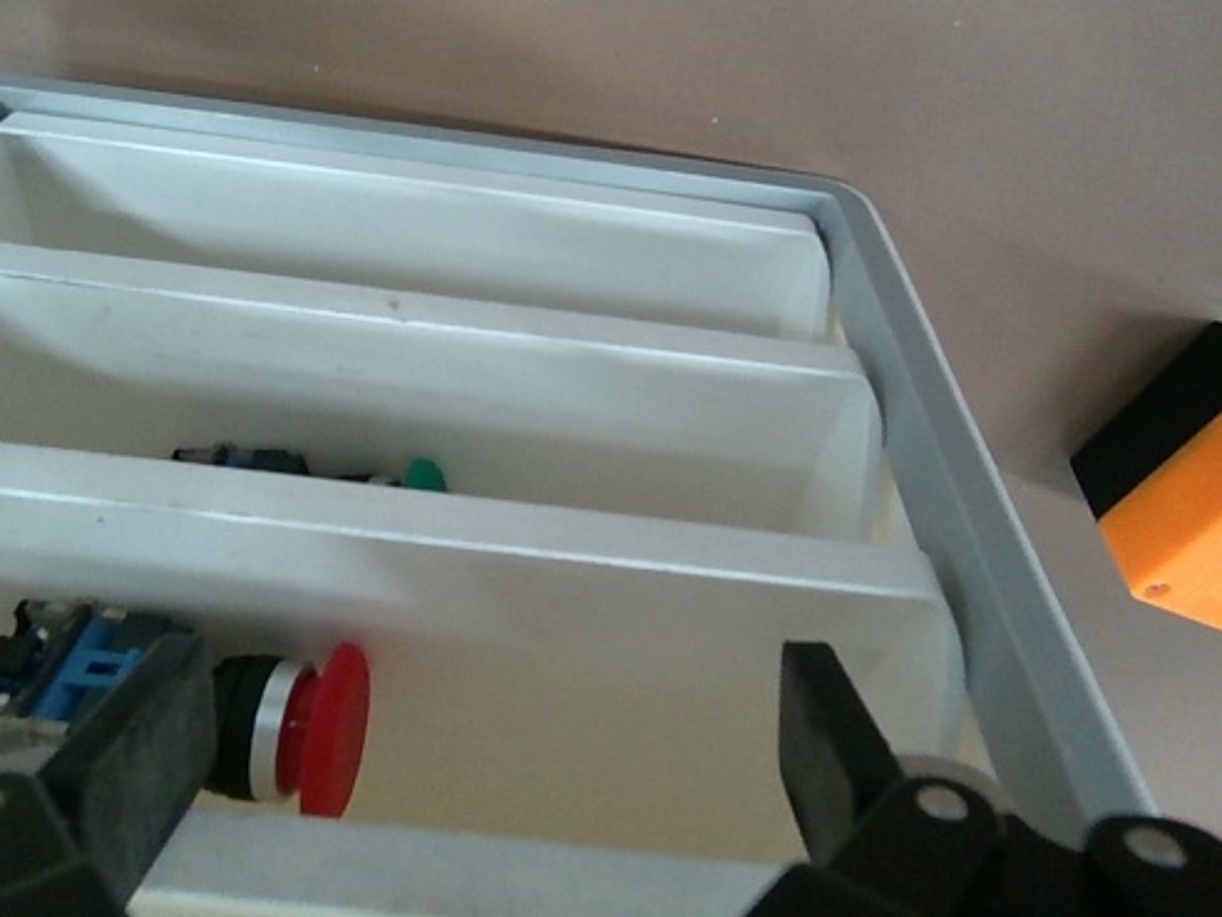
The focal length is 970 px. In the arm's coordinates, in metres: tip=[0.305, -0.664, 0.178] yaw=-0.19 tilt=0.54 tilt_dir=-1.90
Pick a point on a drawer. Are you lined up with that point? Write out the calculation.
Drawer: pixel (376, 545)
Spot straight below the gripper: (498, 695)
Gap right in the image ≈ -0.028 m
Gap up in the image ≈ 0.003 m
Image right, in the arm's axes = (cos(yaw), sin(yaw)) = (cos(-0.19), sin(-0.19)) = (0.982, -0.189)
Image up, in the arm's axes = (-sin(yaw), cos(yaw)) = (0.189, 0.982)
Move = gap right × image right + gap up × image up = -0.028 × (0.982, -0.189) + 0.003 × (0.189, 0.982) = (-0.027, 0.008) m
New position = tip + move = (0.305, -0.664) + (-0.027, 0.008) = (0.278, -0.656) m
Length of the move = √((-0.027)² + 0.008²) = 0.028 m
Lined up (within 0.02 m)? 0.028 ≥ 0.02, so no
